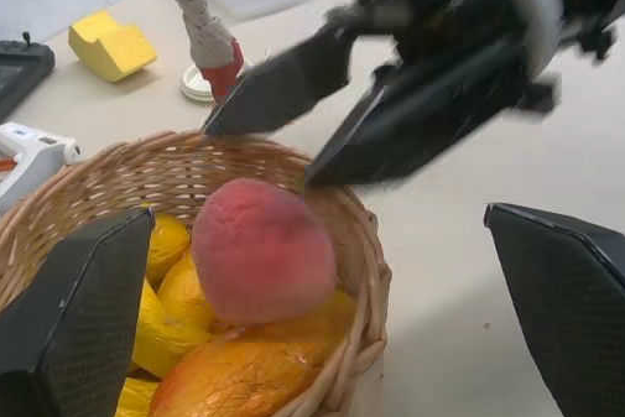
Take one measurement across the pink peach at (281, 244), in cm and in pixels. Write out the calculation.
Physical size ≈ 5.8 cm
Edges: (195, 263), (329, 234)
Apparent size = √((329 - 195)² + (263 - 234)²) = 137 px
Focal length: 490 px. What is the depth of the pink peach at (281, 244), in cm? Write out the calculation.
Depth = focal length · physical size / apparent size = 490 · 5.8 / 137 = 20.7 cm
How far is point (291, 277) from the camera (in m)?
0.192
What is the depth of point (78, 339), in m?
0.065
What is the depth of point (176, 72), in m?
0.612
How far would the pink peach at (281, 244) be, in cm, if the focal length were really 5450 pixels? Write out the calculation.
Depth = focal length · physical size / apparent size = 5450 · 5.8 / 137 = 230.7 cm
